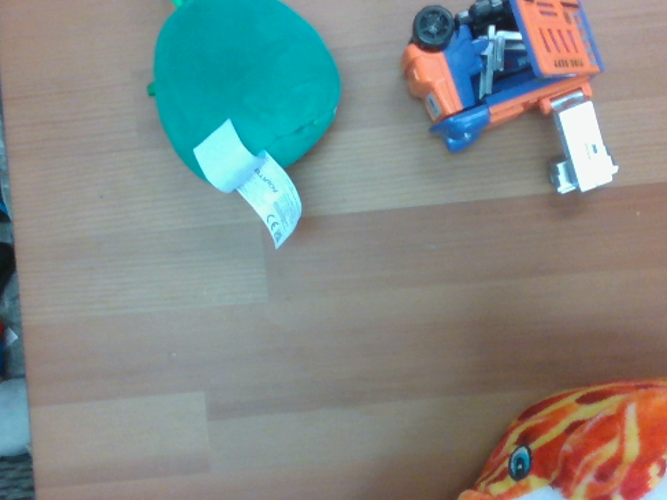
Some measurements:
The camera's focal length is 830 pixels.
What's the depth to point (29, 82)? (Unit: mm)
About 436 mm

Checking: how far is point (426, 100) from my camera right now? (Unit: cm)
About 40.9 cm

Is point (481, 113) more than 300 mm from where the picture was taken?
Yep

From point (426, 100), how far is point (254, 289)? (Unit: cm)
About 13.0 cm

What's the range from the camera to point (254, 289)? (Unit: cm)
About 43.1 cm

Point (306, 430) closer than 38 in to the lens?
Yep

